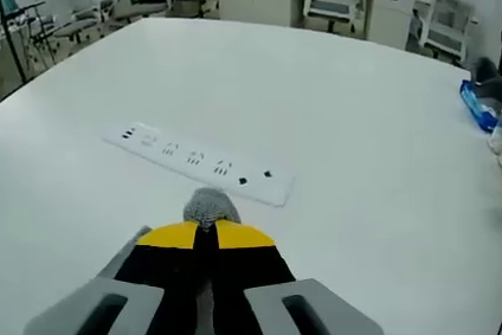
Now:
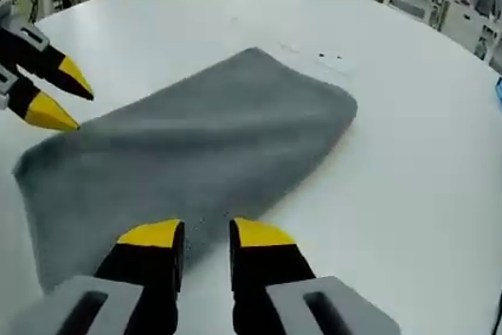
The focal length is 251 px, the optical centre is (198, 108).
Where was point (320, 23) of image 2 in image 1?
[237, 106]
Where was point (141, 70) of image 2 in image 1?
[30, 259]
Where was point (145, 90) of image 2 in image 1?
[40, 294]
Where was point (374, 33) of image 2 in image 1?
[310, 94]
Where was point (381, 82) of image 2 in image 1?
[331, 194]
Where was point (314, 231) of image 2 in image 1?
out of view
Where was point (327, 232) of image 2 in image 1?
out of view
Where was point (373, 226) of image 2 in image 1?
out of view
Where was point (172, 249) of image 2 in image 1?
on the gripper
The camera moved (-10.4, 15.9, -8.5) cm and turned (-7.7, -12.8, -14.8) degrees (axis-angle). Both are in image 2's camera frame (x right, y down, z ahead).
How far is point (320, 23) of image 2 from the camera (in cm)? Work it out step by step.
In image 1: (237, 106)
Lens distortion: too large to triangulate
Depth: about 48.2 cm
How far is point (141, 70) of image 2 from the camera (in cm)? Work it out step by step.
In image 1: (30, 259)
Lens distortion: too large to triangulate
Depth: about 36.4 cm
